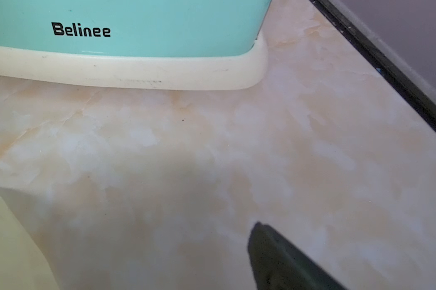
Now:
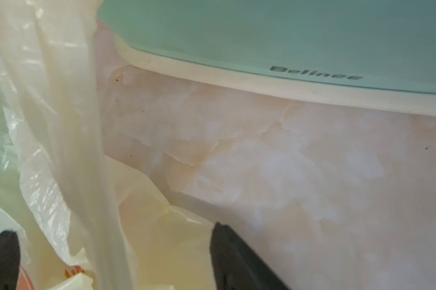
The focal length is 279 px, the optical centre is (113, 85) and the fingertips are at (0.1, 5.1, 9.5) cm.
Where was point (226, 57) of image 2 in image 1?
[20, 21]
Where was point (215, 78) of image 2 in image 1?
[23, 61]
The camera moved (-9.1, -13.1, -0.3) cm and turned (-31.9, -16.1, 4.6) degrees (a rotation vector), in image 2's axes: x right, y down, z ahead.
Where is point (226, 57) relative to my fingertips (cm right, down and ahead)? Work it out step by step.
In image 1: (20, 21)
Lens distortion: small
With the camera's turn undone = (20, 21) rotated by (31.9, 16.1, -4.6) degrees = (73, -172)
Parallax in y = -172 - 57 = -229 px
Pixels from centre = -172 - 85 = -257 px
Depth = (focal length * move down - pixels from centre * move ahead) / parallax = (279 * (-13.1) - (-257) * (-0.3)) / (-229) = (-3654.9 - 77.1) / (-229) = -3732 / (-229) = 16.3 cm
Right of the camera = (x - centre x) * depth / focal length = (226 - 113) * 16.3 / 279 = 6.6 cm
Down from the camera = (y - centre y) * depth / focal length = (57 - 85) * 16.3 / 279 = -1.6 cm
Offset = (right, down, depth) - fingertips = (6.6, -1.6, 16.3) - (0.1, 5.1, 9.5) = (6.5, -6.7, 6.8) cm
If I closed now, would that point be between the fingertips? no
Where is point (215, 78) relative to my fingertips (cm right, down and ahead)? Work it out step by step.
In image 1: (23, 61)
Lens distortion: small
With the camera's turn undone = (23, 61) rotated by (31.9, 16.1, -4.6) degrees = (87, -111)
Parallax in y = -111 - 78 = -189 px
Pixels from centre = -111 - 85 = -196 px
Depth = (focal length * move down - pixels from centre * move ahead) / parallax = (279 * (-13.1) - (-196) * (-0.3)) / (-189) = (-3654.9 - 58.8) / (-189) = -3713.7 / (-189) = 19.6 cm
Right of the camera = (x - centre x) * depth / focal length = (215 - 113) * 19.6 / 279 = 7.2 cm
Down from the camera = (y - centre y) * depth / focal length = (78 - 85) * 19.6 / 279 = -0.5 cm
Offset = (right, down, depth) - fingertips = (7.2, -0.5, 19.6) - (0.1, 5.1, 9.5) = (7.1, -5.6, 10.1) cm
If I closed now, would that point be between the fingertips? no
